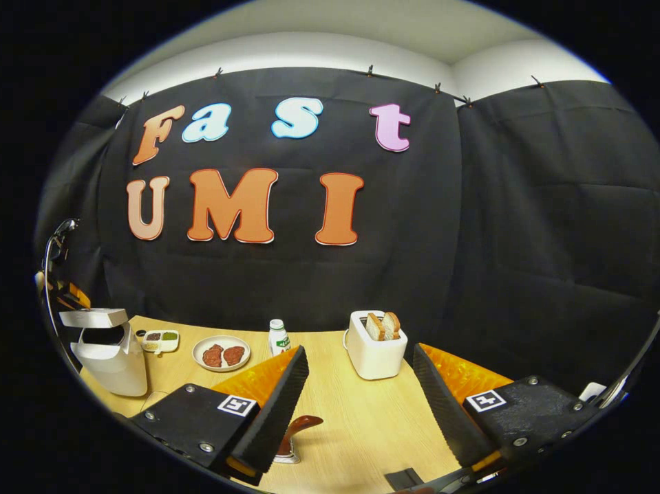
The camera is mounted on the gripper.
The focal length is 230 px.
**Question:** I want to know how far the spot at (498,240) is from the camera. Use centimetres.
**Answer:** around 66.2 centimetres

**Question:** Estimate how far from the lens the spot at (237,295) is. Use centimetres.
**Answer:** around 83.7 centimetres

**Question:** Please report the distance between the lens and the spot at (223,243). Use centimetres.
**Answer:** around 79.2 centimetres

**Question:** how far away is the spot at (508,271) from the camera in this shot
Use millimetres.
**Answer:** around 599 millimetres

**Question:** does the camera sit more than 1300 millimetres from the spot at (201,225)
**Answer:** no

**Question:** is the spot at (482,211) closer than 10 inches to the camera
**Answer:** no

